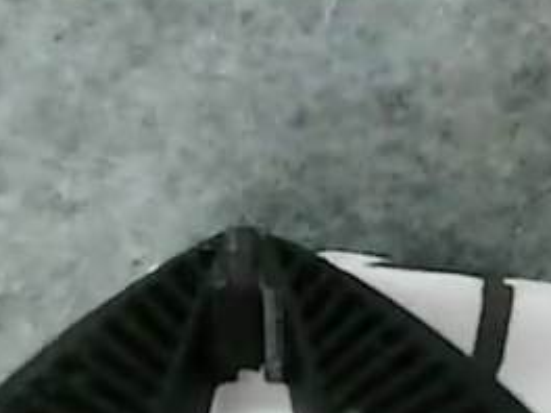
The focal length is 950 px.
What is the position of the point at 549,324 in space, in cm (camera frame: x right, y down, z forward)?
(3.6, 1.5, 12.6)

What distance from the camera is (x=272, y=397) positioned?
0.127m

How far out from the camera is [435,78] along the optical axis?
0.115m

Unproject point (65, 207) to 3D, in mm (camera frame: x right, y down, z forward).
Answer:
(-26, 0, 121)

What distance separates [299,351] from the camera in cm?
10.5

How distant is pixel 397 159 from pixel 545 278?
2.6 centimetres

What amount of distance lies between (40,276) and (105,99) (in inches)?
1.00

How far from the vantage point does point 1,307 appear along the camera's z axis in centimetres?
12.6

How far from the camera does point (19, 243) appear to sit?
0.123 meters

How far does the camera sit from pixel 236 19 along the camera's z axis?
11.2 cm

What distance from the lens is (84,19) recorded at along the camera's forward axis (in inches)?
4.39

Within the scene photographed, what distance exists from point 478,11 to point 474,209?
26 millimetres

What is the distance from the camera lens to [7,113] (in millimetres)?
116

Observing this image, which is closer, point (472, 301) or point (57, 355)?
point (57, 355)

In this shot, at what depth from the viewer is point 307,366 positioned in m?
0.103

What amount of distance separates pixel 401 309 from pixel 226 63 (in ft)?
0.117

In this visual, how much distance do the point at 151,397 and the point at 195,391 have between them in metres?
0.011

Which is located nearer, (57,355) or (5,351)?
(57,355)

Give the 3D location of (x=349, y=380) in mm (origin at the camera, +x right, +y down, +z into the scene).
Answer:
(8, 18, 100)

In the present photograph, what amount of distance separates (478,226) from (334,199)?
19 millimetres
